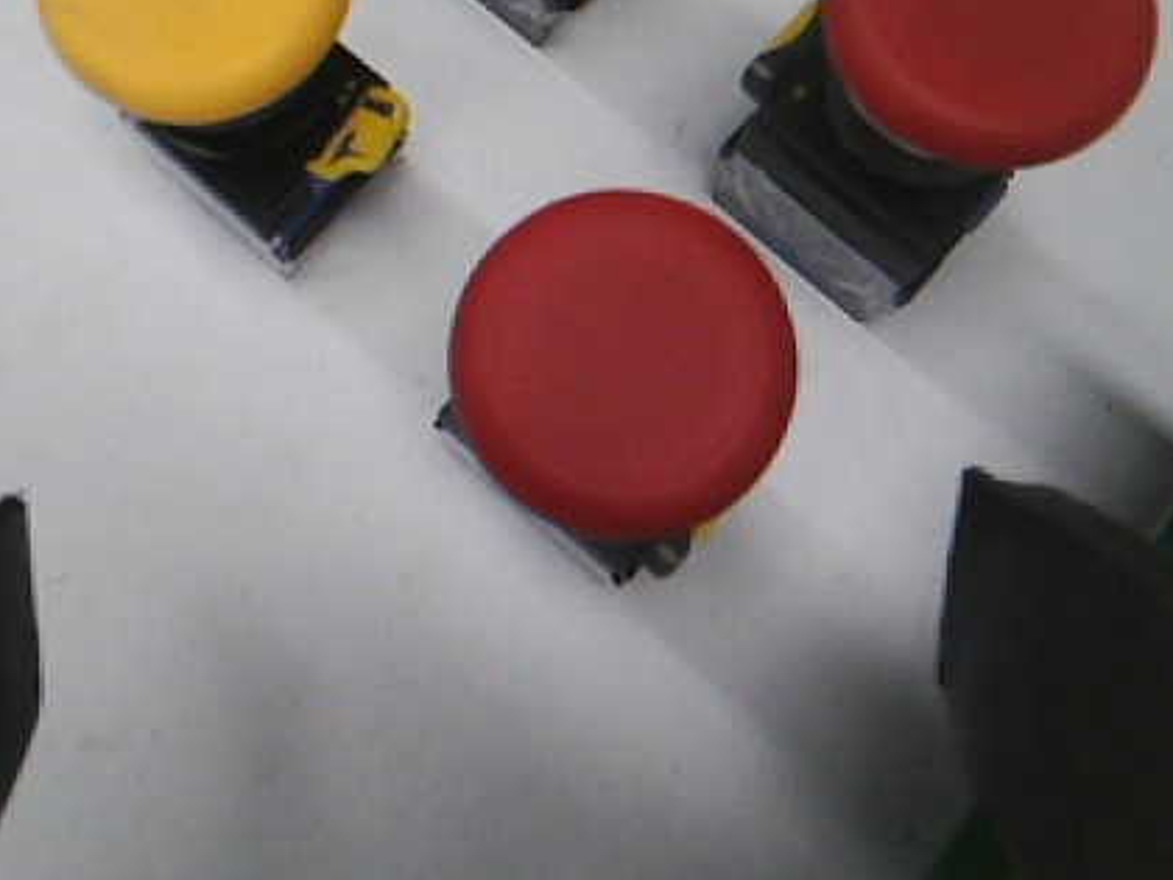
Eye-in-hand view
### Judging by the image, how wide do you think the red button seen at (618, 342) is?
0.038 meters

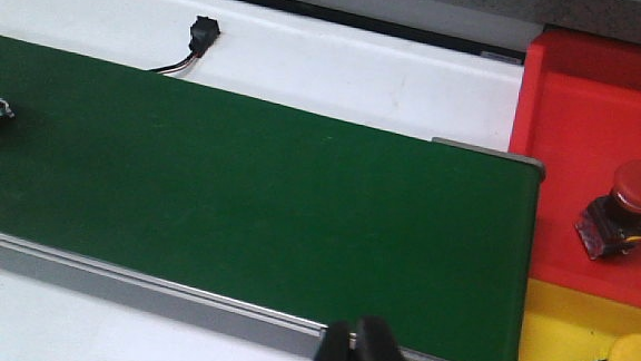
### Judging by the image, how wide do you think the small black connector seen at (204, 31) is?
0.025 meters

